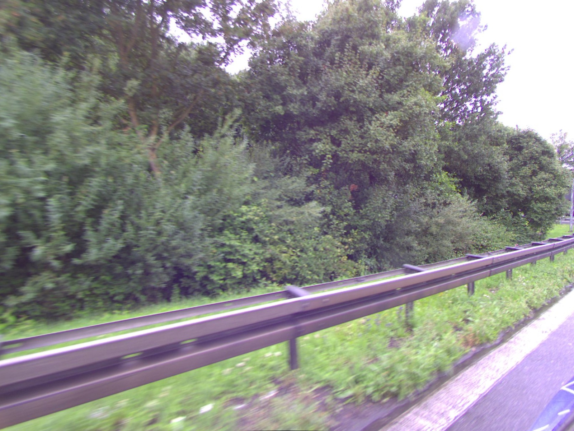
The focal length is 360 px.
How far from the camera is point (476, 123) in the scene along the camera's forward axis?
15564 mm

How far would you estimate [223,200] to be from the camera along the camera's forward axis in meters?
8.12

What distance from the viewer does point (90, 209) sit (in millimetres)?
6274

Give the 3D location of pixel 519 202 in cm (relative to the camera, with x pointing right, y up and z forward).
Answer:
(1408, 77, 2161)

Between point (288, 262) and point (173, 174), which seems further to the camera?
point (288, 262)

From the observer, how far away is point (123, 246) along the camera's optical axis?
22.9 ft

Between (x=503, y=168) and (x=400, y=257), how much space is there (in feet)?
37.4

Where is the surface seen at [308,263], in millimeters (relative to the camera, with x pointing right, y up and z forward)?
(544, -1165, 9104)

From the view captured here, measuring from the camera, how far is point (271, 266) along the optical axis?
865 cm

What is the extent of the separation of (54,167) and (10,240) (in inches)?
48.2

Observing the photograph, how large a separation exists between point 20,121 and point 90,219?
173cm

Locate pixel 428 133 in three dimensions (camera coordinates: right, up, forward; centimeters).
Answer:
(470, 262, 1180)

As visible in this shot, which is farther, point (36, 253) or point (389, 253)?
point (389, 253)

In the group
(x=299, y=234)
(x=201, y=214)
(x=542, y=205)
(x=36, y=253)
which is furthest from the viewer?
(x=542, y=205)

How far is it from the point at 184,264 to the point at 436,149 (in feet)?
39.2

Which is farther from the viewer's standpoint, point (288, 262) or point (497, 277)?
point (288, 262)

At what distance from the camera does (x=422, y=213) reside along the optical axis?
12.3m

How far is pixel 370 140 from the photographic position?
1003 cm

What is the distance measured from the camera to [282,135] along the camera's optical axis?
1127 centimetres

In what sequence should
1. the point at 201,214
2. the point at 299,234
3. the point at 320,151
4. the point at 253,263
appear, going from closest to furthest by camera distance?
the point at 201,214 < the point at 253,263 < the point at 299,234 < the point at 320,151

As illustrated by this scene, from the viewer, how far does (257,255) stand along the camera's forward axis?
8139 mm

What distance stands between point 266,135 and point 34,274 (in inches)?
311

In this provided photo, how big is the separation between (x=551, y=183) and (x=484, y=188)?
3.33m
